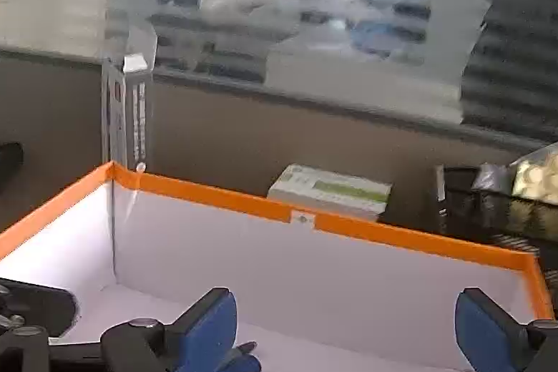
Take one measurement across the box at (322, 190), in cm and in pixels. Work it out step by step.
Physical size ≈ 9.2 cm
Endpoints: (276, 181), (385, 204)
Apparent size = √((385 − 276)² + (204 − 181)²) = 111 px
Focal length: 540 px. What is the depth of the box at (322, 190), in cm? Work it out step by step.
Distance = focal length × physical size / apparent size = 540 × 9.2 / 111 = 44.8 cm
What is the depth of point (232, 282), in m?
0.353
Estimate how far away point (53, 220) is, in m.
0.288
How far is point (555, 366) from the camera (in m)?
0.076
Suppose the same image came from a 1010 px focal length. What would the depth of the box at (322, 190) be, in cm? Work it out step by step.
Distance = focal length × physical size / apparent size = 1010 × 9.2 / 111 = 83.7 cm
